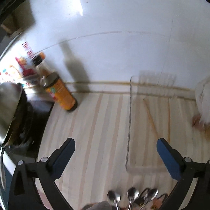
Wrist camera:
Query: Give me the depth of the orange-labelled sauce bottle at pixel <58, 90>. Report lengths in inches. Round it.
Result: 11 in
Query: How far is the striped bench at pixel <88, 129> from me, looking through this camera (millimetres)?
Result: 319 mm
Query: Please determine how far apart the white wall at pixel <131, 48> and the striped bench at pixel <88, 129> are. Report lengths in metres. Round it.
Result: 0.27 m
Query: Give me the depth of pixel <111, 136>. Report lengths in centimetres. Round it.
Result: 29 cm
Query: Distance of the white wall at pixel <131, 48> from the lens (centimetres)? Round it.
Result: 22 cm
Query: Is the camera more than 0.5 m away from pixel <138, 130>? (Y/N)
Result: N
